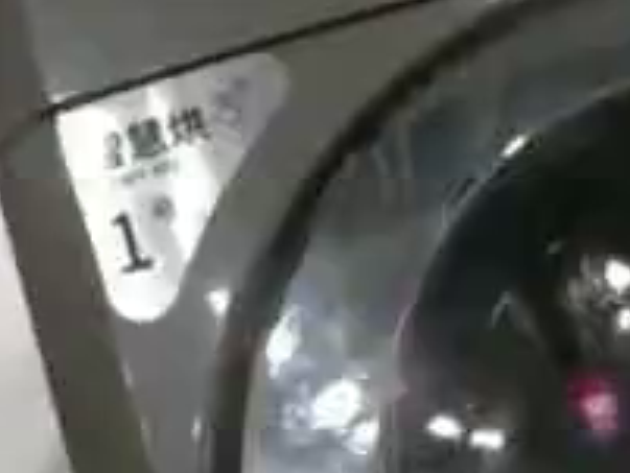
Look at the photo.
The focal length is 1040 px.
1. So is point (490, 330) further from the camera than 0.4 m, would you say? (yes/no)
yes
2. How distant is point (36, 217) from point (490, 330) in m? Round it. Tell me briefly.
About 0.26 m apart.
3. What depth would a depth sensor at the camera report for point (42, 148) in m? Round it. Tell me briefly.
Roughly 0.58 m.
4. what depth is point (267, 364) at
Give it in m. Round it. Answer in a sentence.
The camera is 0.53 m from point (267, 364).
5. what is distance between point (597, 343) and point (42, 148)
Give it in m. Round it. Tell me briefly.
Roughly 0.33 m in a straight line.
